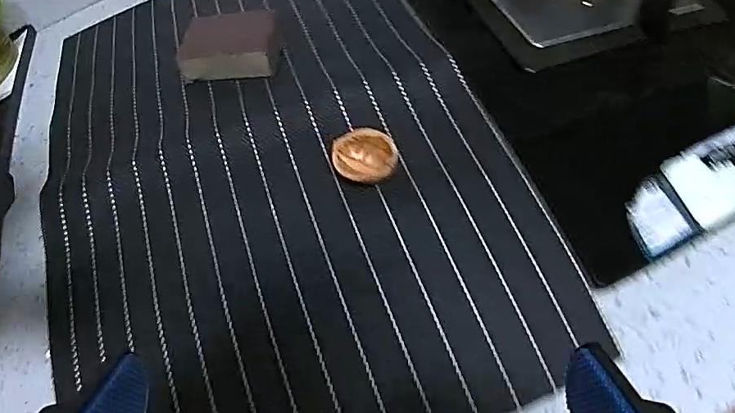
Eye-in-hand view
### Does a 2 cm opening suffice to grasp the small round brown cup-shaped shell at [363, 155] across its width? Write 1 for yes and 0 for no.
0

### Looking at this photo, what's the depth of the small round brown cup-shaped shell at [363, 155]? In centimeters, please. Reply in plain English.
Roughly 28 cm from the viewpoint.

